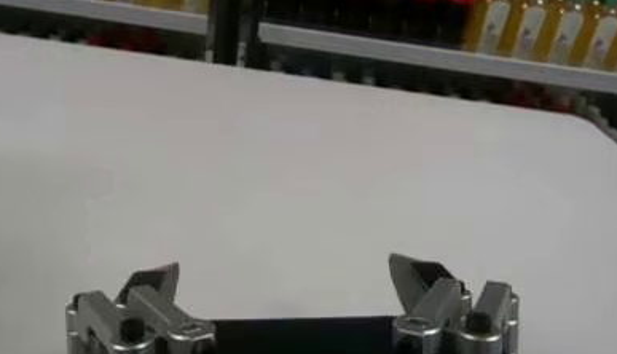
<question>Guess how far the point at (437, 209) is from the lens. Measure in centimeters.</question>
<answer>42.7 centimeters.</answer>
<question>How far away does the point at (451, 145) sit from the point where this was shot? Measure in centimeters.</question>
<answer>53.4 centimeters.</answer>
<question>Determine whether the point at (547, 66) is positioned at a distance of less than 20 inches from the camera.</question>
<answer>Nope.</answer>
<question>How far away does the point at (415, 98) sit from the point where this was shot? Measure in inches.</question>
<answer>24.9 inches.</answer>
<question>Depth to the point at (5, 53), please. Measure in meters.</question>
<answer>0.559 meters.</answer>
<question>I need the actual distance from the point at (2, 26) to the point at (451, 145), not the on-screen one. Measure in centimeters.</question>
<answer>122.3 centimeters.</answer>
